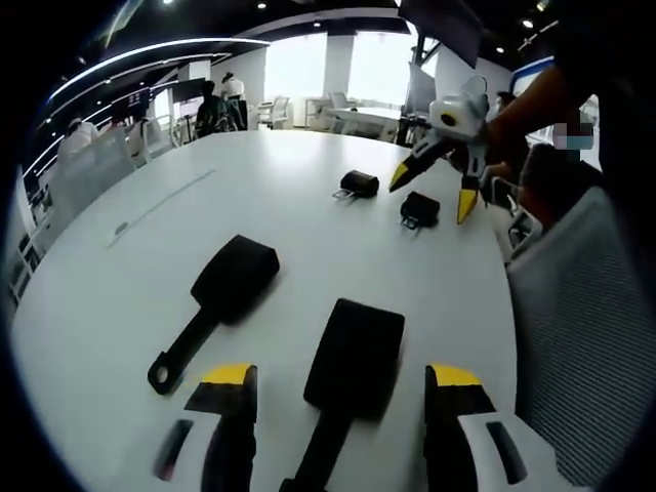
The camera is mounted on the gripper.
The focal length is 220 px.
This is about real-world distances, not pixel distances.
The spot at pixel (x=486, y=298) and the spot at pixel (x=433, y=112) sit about 24.8 cm from each other.
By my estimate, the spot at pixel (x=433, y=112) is 22.4 cm from the camera.
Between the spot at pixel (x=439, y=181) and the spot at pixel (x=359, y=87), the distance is 454.5 cm.
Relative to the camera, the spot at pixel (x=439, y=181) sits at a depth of 40.8 cm.
